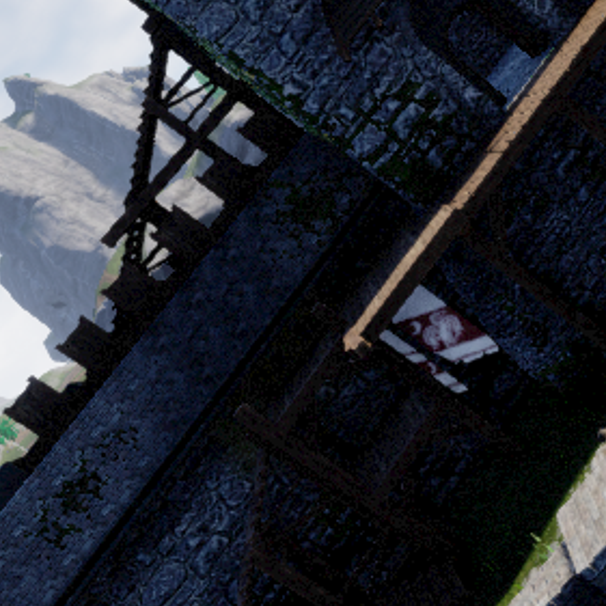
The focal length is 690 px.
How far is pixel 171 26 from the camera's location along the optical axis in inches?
808

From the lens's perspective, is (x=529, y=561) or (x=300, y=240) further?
(x=300, y=240)

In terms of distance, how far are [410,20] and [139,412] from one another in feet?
43.0

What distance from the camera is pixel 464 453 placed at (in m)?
22.3

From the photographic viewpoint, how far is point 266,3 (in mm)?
17628

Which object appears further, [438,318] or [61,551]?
[61,551]

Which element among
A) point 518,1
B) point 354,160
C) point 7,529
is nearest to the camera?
point 518,1

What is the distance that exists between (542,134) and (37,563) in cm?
1759

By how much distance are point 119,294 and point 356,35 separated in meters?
10.1

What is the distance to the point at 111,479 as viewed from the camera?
21.5 metres

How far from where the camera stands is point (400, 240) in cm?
1934

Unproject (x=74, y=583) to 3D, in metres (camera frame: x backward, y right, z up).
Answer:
(-21.86, -5.62, -7.05)

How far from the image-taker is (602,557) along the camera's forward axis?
7339mm

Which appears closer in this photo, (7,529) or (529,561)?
(529,561)

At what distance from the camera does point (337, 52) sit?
57.3 ft

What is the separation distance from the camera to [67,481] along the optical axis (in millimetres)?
21458

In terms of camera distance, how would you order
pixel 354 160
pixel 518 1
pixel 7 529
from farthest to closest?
pixel 7 529, pixel 354 160, pixel 518 1

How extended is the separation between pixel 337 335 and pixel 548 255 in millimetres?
6071

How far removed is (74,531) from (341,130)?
1285 centimetres

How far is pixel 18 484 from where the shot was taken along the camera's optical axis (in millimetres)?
25820

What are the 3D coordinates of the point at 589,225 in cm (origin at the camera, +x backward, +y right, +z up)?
(-1779, 788, 210)

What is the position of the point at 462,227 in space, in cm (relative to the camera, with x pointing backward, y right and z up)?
(-1587, 379, 180)

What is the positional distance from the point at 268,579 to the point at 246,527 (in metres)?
2.79
